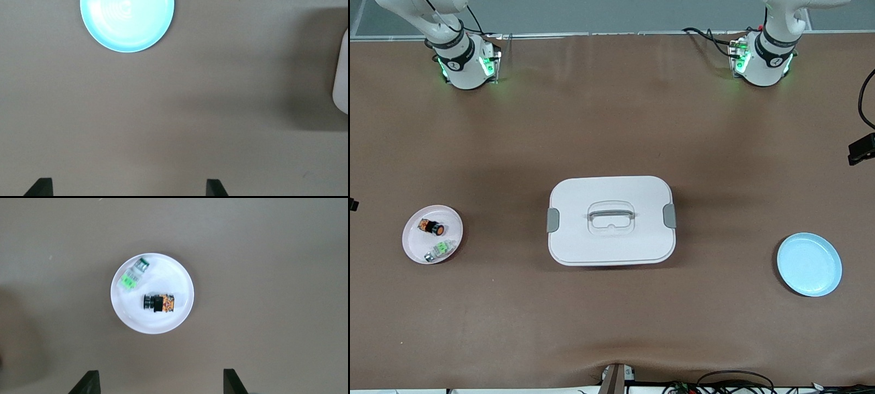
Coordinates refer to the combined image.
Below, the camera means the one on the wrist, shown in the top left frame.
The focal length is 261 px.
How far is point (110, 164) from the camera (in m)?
0.619
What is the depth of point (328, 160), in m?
0.584
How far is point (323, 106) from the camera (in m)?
0.554
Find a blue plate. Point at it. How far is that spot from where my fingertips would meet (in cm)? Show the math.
Where the fingertips would meet: at (129, 193), depth: about 16.4 cm
Blue plate: at (127, 2), depth: about 52.1 cm
Forward = object depth - fingertip depth = 52.1 - 16.4 = 35.7 cm
Right of the fingertips: about -2.6 cm
Down from the fingertips: about -24.9 cm
Distance = sqrt(forward^2 + right^2 + down^2) = sqrt(35.7^2 + (-2.6)^2 + (-24.9)^2) = 43.6 cm
